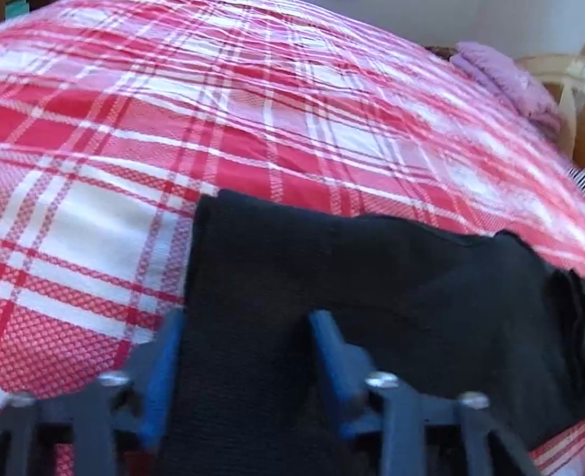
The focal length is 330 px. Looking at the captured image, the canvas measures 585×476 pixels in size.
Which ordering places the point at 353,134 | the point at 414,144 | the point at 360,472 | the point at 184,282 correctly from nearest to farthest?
the point at 360,472
the point at 184,282
the point at 353,134
the point at 414,144

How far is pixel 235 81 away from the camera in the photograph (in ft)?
0.91

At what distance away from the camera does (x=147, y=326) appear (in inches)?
4.30

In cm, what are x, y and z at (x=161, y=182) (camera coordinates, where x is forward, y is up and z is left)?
(15.4, 2.8, 6.6)

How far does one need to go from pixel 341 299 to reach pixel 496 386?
0.11m

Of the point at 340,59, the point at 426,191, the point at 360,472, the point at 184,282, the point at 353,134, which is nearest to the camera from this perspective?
the point at 360,472

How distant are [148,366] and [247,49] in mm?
399

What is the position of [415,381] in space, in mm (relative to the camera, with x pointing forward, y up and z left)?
(125, -62, -55)

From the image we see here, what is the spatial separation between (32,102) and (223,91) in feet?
0.52

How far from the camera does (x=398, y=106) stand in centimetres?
39.3

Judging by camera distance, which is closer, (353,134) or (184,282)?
(184,282)

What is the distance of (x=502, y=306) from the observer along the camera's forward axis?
17.3cm

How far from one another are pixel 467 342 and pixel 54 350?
186 mm

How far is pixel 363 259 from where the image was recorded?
147 mm

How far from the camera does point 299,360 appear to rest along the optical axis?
0.11 meters

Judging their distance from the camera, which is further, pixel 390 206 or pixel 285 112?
pixel 285 112

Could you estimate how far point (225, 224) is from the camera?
0.13m

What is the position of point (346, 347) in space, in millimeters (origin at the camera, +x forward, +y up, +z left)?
(96, -34, -17)

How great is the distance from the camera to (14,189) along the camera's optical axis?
4.21 inches

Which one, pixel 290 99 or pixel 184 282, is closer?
pixel 184 282

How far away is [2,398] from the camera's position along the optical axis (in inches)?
2.55

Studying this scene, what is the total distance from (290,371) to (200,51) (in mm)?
345

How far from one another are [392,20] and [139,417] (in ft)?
8.11
